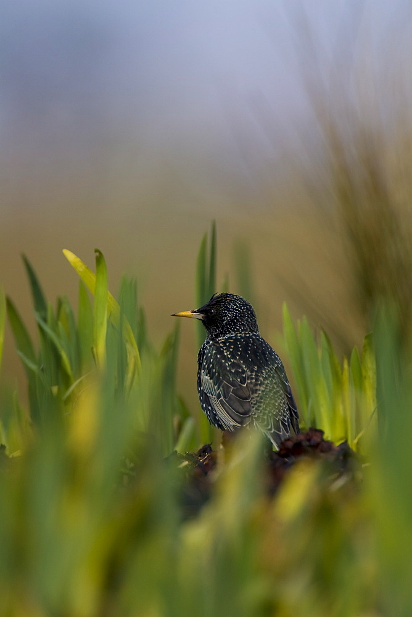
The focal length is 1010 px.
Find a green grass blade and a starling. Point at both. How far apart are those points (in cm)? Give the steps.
Green grass blade: pixel (111, 306), depth ≈ 95.2 cm
Starling: pixel (242, 371), depth ≈ 103.7 cm
Gap across the image ≈ 14.3 cm
Depth gap = 103.7 − 95.2 = 8.5 cm
Distance = √(gap across the image² + depth gap²) = √(14.3² + 8.5²) = 16.6 cm
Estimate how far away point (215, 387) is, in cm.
103.7
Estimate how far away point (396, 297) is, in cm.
109.4
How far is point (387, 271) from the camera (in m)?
1.10
